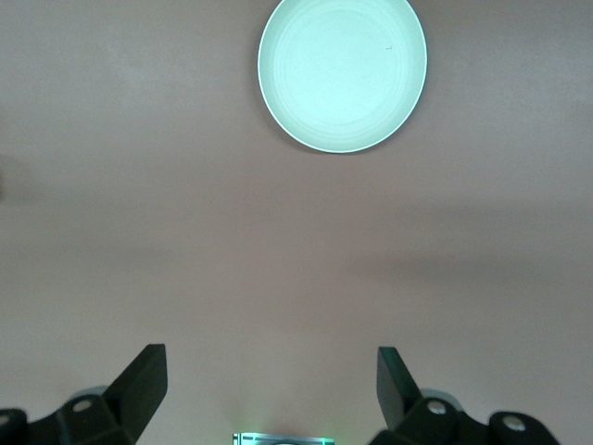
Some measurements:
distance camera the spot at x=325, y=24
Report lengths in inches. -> 19.0
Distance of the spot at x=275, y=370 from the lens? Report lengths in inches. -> 24.5
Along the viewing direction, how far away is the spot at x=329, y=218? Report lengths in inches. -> 21.7
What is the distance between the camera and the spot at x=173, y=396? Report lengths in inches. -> 25.5
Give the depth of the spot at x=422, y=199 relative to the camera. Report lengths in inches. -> 21.1
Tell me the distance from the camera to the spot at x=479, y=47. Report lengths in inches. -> 18.9
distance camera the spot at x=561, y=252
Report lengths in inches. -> 21.4
